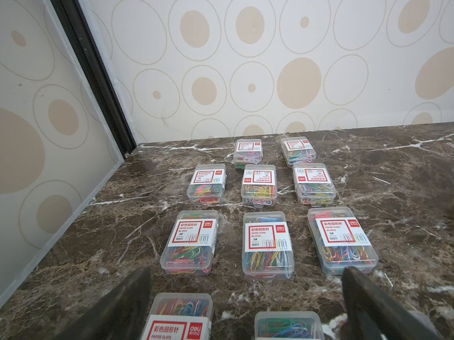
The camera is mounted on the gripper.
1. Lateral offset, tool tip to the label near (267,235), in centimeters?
Right 2.4 centimeters
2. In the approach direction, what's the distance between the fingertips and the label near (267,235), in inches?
~3.6 inches
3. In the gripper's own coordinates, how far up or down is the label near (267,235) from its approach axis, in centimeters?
Down 6.5 centimeters
